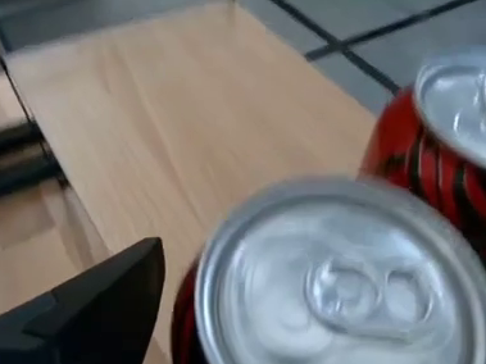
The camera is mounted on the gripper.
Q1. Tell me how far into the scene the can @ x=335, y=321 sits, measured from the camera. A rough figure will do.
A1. Its depth is about 3 inches.

